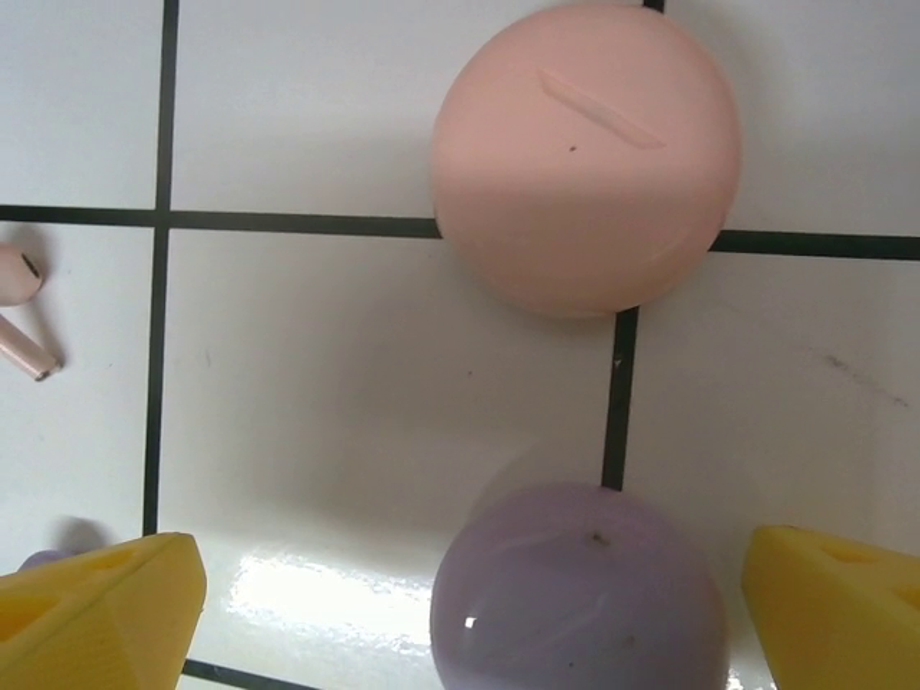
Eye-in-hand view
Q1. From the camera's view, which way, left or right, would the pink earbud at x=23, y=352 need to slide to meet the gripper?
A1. right

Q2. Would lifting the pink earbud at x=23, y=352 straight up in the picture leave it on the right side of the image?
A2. no

